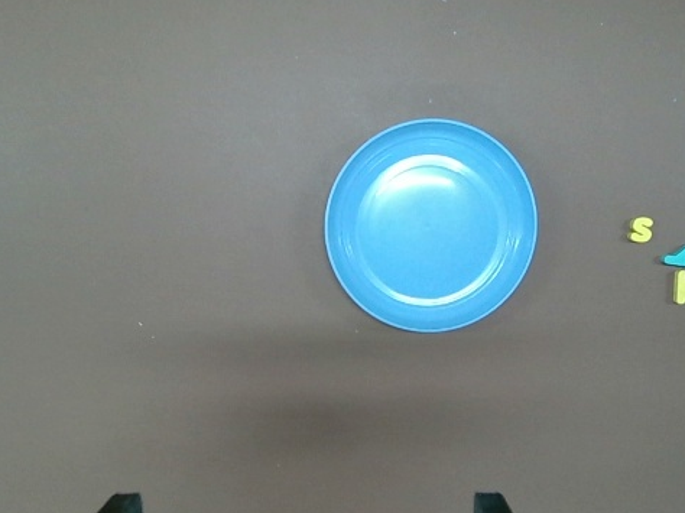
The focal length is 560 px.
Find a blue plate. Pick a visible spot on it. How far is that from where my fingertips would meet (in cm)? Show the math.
Where the fingertips would meet: pixel (310, 505), depth ~ 16.4 cm
Blue plate: pixel (432, 208), depth ~ 53.3 cm
Forward = object depth - fingertip depth = 53.3 - 16.4 = 36.9 cm
Right of the fingertips ~ 9.3 cm
Down from the fingertips ~ -14.3 cm
Straight-line distance = sqrt(forward**2 + right**2 + down**2) = sqrt(36.9**2 + 9.3**2 + (-14.3)**2) = 40.7 cm
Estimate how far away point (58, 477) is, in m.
0.584
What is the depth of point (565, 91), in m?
0.524
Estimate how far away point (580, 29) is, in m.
0.517
